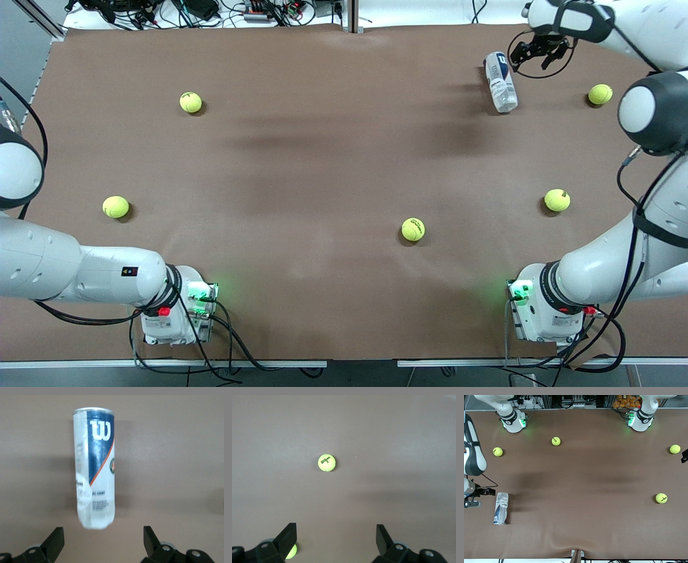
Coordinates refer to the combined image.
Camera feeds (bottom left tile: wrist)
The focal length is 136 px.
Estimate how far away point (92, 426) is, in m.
0.203
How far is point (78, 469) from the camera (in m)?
0.225
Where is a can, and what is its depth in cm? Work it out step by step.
Position in the image: (95, 468)
Edges: (75, 468), (114, 468)
Size in pixels = 114 - 75 = 39 px
Real size ~ 6.7 cm
Distance = focal length * real size / size in pixels = 136 * 6.7 / 39 = 23.4 cm
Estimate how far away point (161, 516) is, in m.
0.315
